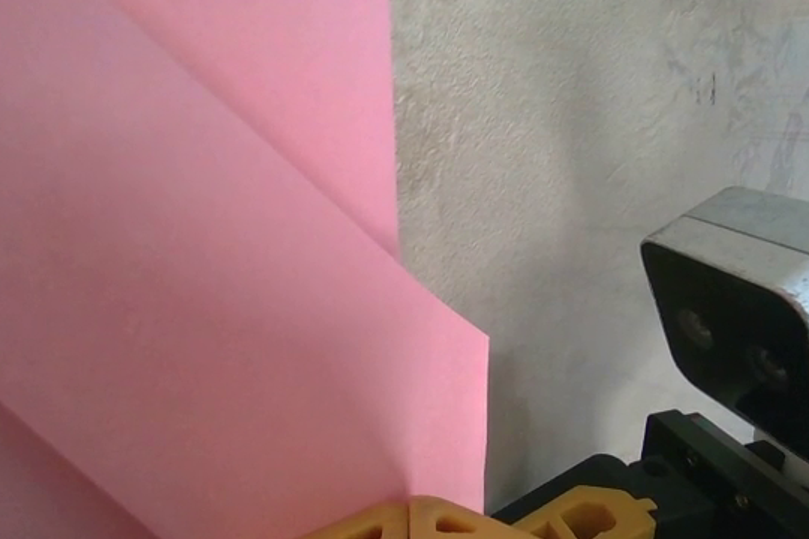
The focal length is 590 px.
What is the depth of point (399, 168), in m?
0.096
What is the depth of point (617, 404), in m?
0.210
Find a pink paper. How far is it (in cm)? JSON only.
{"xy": [147, 285], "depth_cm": 5.8}
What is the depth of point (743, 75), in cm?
23.7
